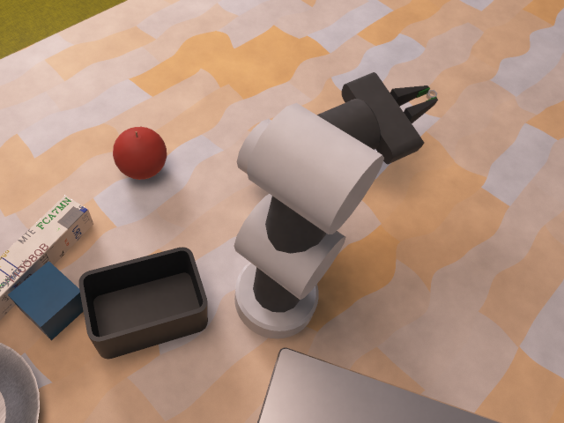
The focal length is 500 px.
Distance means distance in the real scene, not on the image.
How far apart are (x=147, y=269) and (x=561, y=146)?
69.8 centimetres

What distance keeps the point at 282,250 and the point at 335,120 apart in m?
0.24

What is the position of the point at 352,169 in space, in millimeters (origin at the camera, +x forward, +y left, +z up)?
(385, -53, 32)

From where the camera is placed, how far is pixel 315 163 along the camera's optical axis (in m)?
0.39

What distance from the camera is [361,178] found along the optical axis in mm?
390

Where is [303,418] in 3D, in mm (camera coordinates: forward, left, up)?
(560, -24, -230)

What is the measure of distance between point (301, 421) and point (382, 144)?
1.193 feet

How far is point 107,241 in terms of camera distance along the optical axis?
2.175 feet

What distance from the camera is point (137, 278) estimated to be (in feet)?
2.02

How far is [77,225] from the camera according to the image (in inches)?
25.16

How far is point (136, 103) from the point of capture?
0.81 metres

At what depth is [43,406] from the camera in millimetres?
542

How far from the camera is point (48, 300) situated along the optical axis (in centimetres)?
56.1

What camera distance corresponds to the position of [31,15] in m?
2.29

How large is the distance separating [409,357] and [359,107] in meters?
0.32

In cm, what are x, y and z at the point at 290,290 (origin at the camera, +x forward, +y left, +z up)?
(50.3, -0.8, -7.9)
